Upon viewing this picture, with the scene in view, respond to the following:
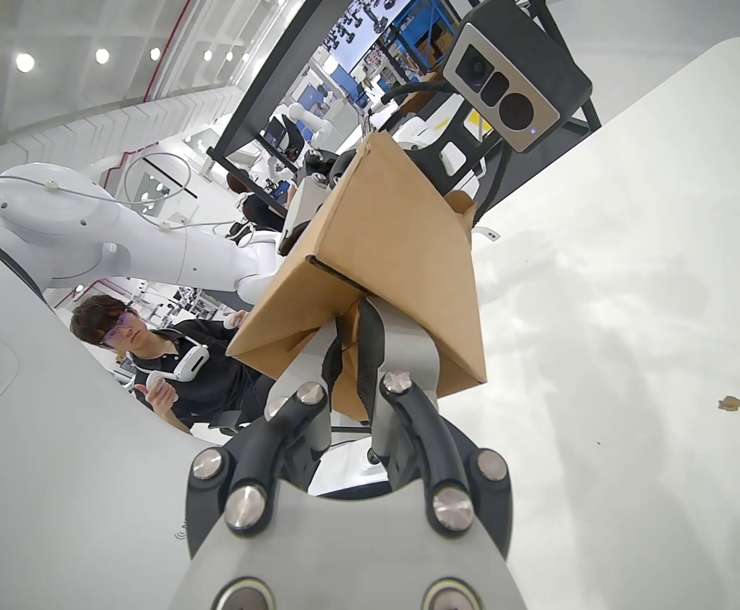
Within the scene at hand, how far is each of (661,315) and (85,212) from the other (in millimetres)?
600

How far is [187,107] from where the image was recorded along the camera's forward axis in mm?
3931

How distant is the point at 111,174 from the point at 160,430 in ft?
16.038

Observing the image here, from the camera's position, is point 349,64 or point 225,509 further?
point 349,64

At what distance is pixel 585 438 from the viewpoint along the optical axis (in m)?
0.229

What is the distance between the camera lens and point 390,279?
0.337 ft

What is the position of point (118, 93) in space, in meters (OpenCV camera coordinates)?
(-3.418, -2.932, 3.618)

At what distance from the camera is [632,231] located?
289mm

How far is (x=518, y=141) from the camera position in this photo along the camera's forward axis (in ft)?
0.471

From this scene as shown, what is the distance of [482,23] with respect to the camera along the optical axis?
0.394ft

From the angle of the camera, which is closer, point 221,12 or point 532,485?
point 532,485

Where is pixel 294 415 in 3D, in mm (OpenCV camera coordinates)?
(-18, 31, 76)

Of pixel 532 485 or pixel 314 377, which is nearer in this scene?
pixel 314 377

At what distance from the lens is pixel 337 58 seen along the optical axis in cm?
327.9

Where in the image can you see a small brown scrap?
(728, 402)

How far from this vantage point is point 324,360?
0.096 m

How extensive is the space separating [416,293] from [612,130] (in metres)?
0.499

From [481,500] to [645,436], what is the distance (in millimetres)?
243
